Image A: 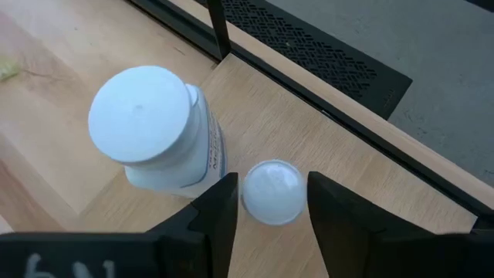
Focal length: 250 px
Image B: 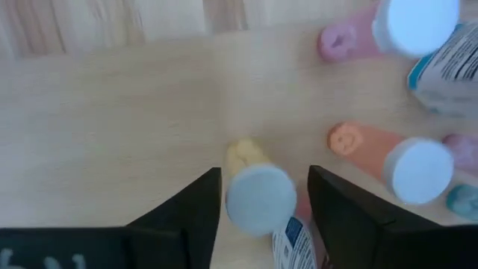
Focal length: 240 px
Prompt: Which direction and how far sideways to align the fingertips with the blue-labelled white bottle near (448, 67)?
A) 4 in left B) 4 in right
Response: B

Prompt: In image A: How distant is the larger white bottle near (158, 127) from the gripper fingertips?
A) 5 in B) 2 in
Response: B

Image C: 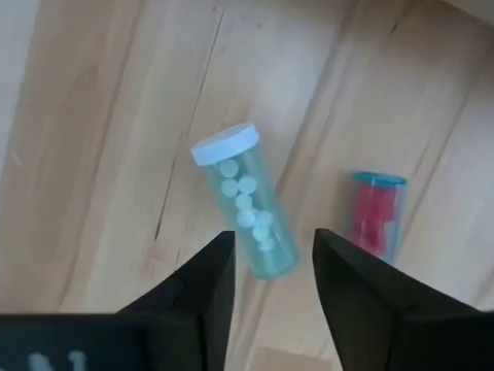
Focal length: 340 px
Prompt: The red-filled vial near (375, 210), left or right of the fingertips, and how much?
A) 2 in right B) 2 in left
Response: A

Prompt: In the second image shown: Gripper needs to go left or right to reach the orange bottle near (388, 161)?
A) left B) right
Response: B

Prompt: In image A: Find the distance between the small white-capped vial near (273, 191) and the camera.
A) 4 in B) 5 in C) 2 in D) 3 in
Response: A

